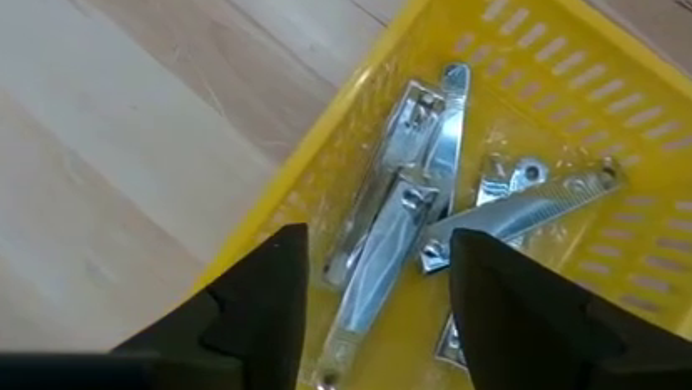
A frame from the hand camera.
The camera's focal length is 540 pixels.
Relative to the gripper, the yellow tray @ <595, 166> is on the right.
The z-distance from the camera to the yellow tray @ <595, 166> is 0.190 meters.
